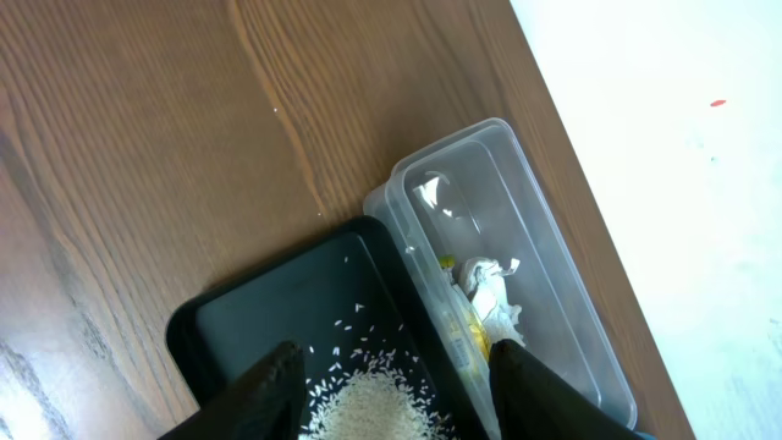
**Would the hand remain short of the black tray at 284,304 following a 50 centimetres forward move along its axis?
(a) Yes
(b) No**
(b) No

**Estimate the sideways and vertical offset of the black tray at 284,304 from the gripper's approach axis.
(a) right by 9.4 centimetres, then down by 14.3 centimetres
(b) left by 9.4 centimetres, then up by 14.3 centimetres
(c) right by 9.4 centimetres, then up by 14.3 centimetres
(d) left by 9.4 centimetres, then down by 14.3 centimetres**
(d) left by 9.4 centimetres, then down by 14.3 centimetres

